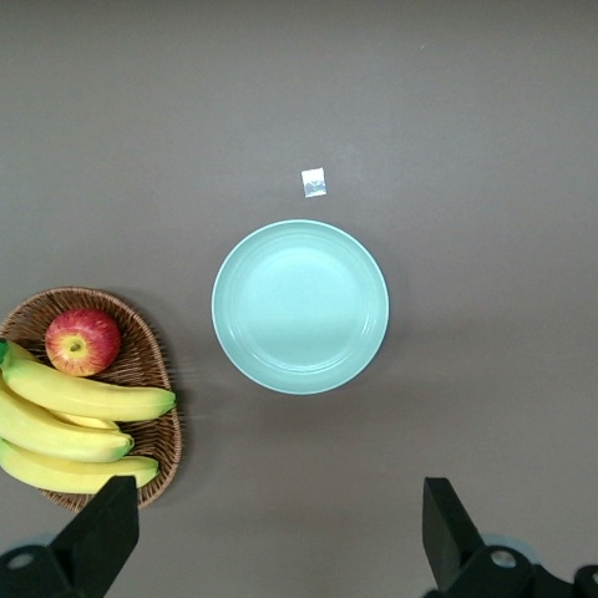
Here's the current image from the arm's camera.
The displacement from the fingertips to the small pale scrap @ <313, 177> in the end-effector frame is 1.0 centimetres to the right, 17.1 centimetres up and 39.6 centimetres forward.
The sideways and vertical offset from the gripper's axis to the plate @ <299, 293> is 0.6 centimetres to the left and 4.0 centimetres up.
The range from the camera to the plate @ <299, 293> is 55.8 centimetres.
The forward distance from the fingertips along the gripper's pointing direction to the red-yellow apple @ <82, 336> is 34.8 centimetres.
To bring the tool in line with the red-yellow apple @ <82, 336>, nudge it left.
